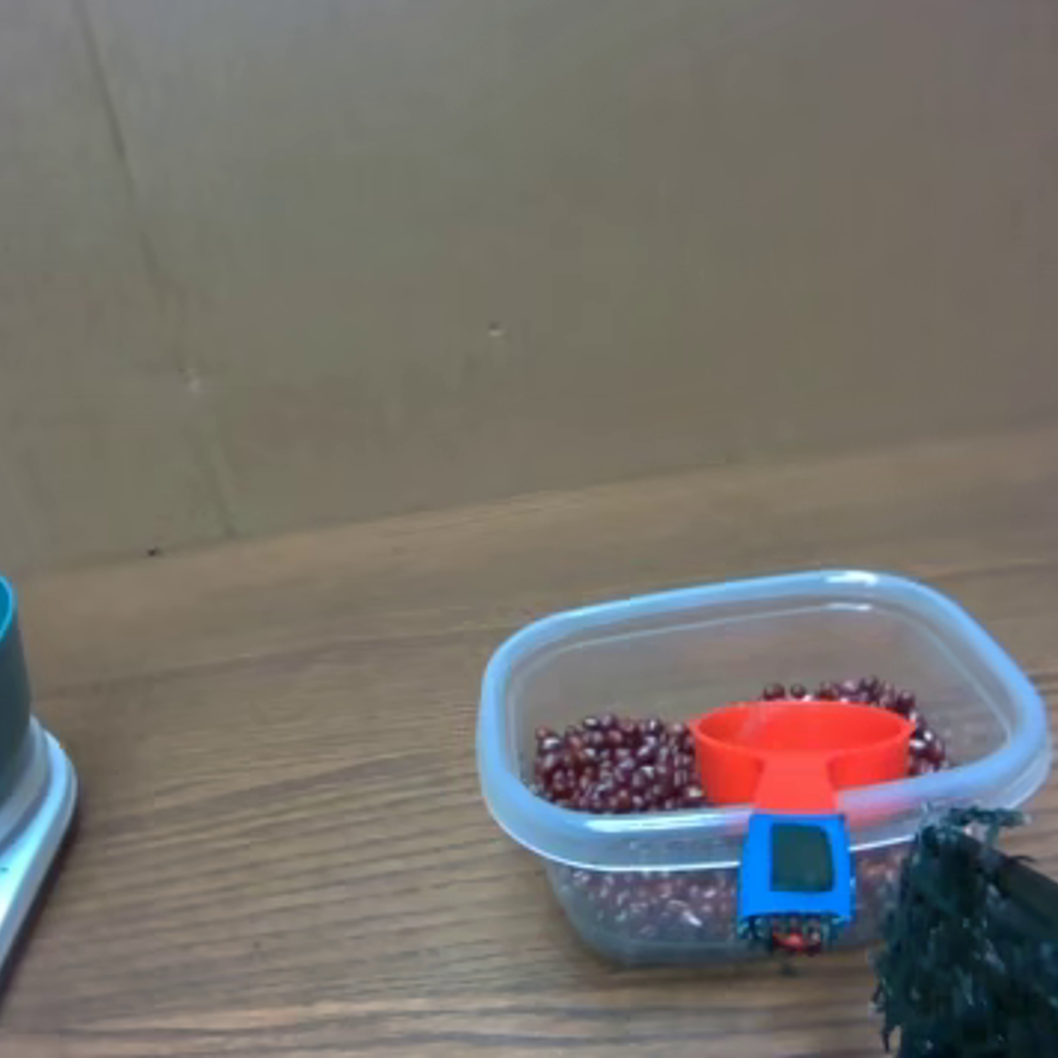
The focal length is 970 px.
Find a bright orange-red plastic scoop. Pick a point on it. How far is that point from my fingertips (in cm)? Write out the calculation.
Where the fingertips would meet: pixel (429, 872), depth ≈ 9.5 cm
Bright orange-red plastic scoop: pixel (792, 762), depth ≈ 26.3 cm
Forward = object depth − fingertip depth = 26.3 − 9.5 = 16.8 cm
Right of the fingertips ≈ 9.9 cm
Down from the fingertips ≈ 3.2 cm
Total distance = √(forward² + right² + down²) = √(16.8² + 9.9² + 3.2²) = 19.8 cm
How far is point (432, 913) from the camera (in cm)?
33.1
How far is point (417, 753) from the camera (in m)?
0.41
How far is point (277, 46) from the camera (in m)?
0.52
